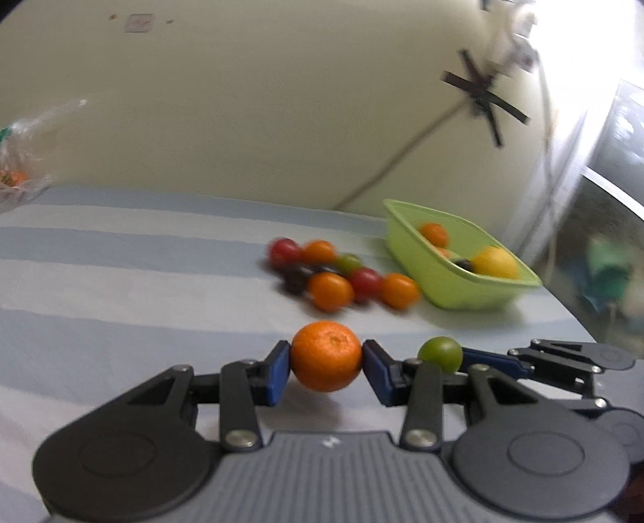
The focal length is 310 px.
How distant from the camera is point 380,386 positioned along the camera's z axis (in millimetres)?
105

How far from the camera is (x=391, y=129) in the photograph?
1.359 feet

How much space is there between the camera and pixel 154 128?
0.314 metres

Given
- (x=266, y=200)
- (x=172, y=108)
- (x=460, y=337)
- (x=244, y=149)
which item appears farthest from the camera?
(x=266, y=200)

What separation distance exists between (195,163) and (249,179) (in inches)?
3.04

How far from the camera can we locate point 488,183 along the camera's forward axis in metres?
0.531

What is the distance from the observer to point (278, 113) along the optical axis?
35.7 centimetres

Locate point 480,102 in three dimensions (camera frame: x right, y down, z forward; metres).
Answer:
(0.262, -0.271, 0.410)

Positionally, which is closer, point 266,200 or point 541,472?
point 541,472

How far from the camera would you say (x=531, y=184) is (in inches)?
22.07

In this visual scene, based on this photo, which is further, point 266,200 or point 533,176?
point 533,176

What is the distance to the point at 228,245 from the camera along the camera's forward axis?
287mm

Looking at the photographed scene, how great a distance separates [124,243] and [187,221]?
0.271 ft

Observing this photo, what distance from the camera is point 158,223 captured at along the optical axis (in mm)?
287

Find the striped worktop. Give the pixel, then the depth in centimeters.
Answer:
(119, 282), 19.8 centimeters

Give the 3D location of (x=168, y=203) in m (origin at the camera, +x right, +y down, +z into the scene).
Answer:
(-0.185, -0.072, 0.332)

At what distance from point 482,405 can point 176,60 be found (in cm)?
41.0

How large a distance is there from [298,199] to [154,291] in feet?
0.907

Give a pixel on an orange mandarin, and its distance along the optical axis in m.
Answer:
(326, 356), 0.126 m
